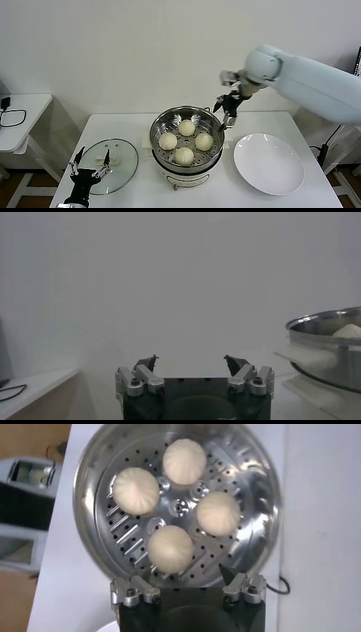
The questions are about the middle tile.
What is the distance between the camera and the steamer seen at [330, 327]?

404mm

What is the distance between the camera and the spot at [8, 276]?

601mm

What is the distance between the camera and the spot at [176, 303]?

610mm

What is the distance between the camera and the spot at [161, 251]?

588mm

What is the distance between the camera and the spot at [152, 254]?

590mm

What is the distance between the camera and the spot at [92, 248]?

588mm

